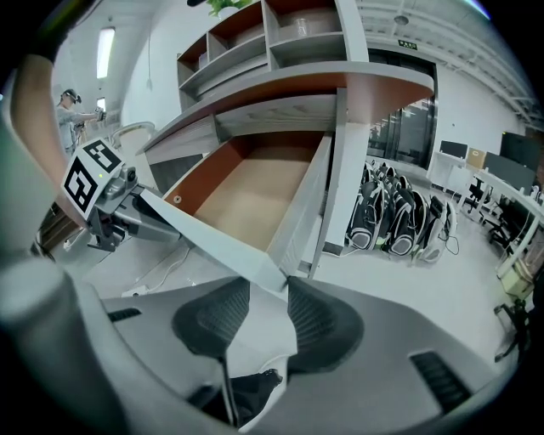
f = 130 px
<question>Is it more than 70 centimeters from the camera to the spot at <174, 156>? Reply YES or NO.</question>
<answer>NO.</answer>
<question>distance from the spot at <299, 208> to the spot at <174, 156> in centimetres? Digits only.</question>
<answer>42</answer>
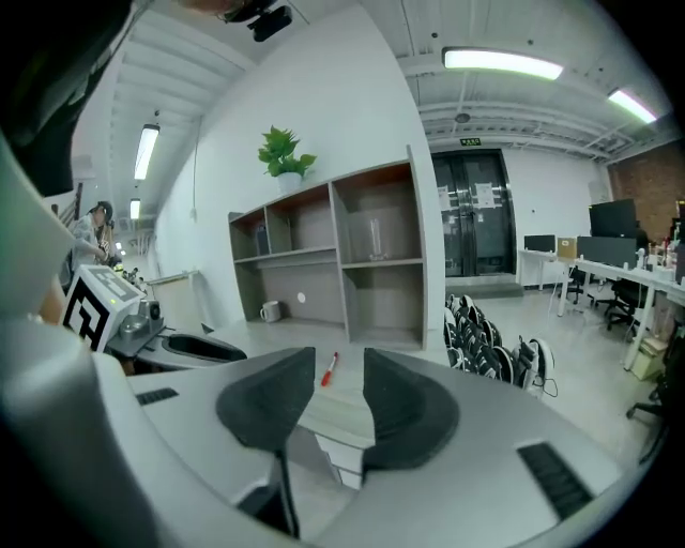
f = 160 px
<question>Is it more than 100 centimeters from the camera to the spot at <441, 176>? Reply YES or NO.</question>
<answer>YES.</answer>
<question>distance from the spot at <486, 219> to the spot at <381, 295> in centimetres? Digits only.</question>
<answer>326</answer>
